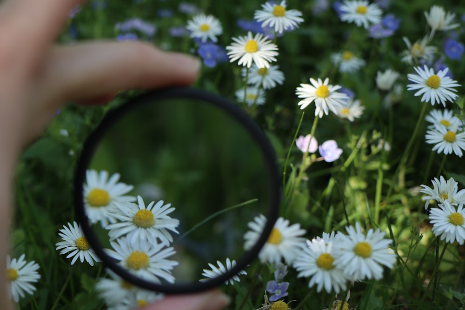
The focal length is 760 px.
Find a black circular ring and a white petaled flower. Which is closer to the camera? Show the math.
Black circular ring: pixel (152, 100), depth ≈ 21.8 cm
White petaled flower: pixel (143, 221), depth ≈ 25.8 cm
Compare the depths: 21.8 < 25.8
Answer: black circular ring
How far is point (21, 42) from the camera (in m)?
0.189
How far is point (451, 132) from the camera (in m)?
0.310
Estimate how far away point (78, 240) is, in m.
0.261
